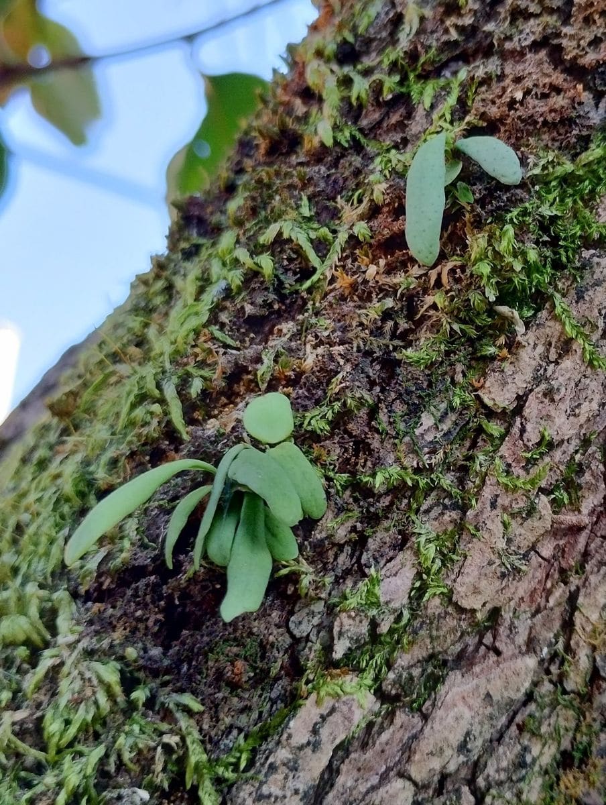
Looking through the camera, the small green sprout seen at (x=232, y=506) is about 13.8 cm away.
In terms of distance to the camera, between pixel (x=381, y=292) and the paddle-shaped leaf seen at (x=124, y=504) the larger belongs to pixel (x=381, y=292).
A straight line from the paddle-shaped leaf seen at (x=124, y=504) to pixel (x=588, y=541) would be 9.4 cm long.
